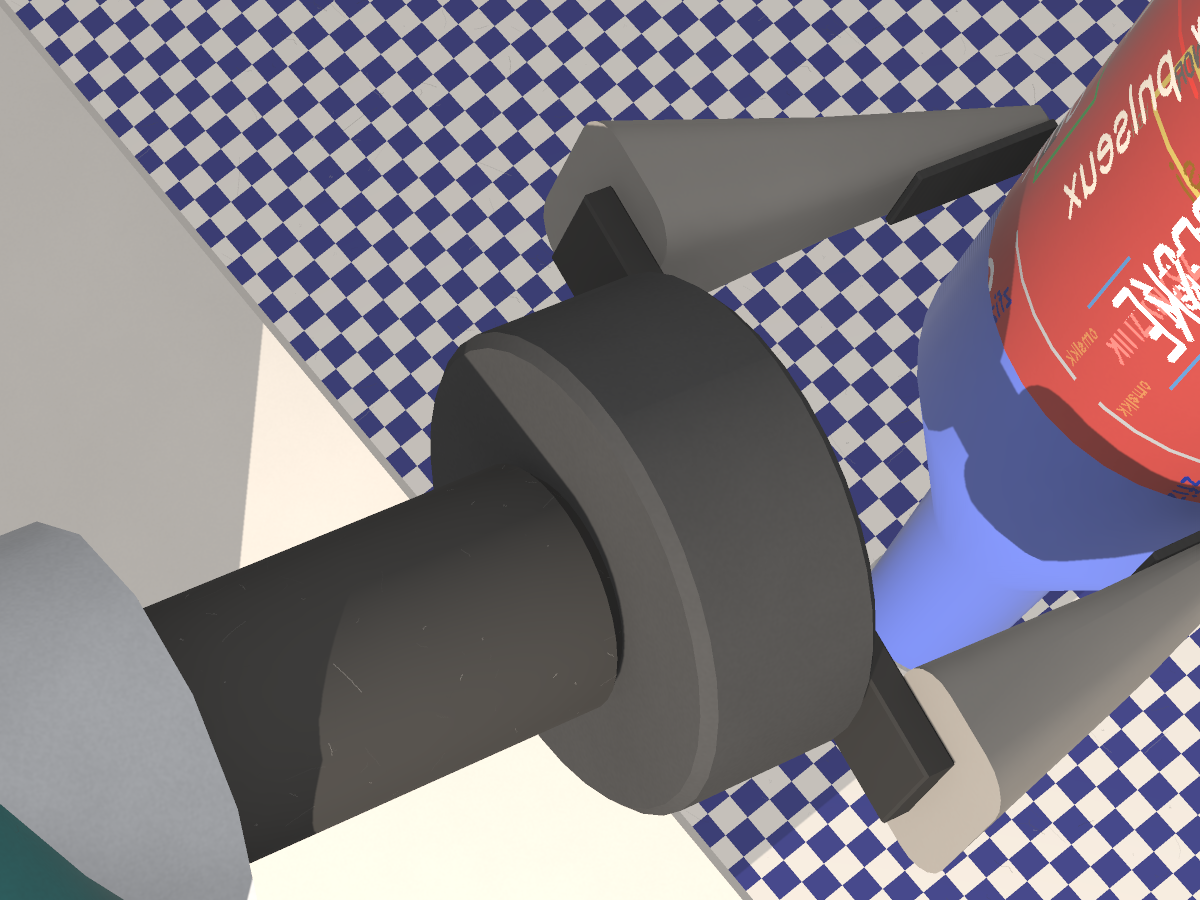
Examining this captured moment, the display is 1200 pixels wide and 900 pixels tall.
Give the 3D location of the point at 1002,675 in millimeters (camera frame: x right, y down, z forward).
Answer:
(64, 36, 593)

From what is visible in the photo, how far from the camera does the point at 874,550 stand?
66.18 inches

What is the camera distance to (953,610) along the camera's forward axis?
737mm

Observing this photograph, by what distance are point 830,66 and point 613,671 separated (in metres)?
1.197

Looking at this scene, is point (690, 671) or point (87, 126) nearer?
point (690, 671)

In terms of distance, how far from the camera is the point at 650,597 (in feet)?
1.880

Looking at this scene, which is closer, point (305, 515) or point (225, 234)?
point (305, 515)

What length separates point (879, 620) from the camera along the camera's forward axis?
76.0cm

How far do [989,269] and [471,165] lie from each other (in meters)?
1.130

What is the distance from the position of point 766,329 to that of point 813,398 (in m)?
0.041

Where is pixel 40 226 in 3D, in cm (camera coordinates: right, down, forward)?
(-13.8, -5.5, 91.7)

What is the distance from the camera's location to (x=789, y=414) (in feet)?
1.887

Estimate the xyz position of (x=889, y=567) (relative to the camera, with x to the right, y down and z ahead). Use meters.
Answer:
(0.058, 0.024, 0.751)

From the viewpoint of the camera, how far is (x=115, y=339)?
905 mm

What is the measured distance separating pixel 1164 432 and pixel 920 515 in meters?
0.118

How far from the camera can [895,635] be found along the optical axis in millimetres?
757

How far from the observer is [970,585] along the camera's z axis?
0.726 m

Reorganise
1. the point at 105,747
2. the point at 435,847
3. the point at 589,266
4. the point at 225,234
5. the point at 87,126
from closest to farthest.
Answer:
the point at 105,747
the point at 589,266
the point at 435,847
the point at 87,126
the point at 225,234

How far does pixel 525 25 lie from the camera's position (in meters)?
1.785

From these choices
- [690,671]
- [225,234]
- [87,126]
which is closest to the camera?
[690,671]

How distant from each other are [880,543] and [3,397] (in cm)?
82.5

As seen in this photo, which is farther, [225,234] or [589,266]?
[225,234]

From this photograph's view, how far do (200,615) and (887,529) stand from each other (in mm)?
1139
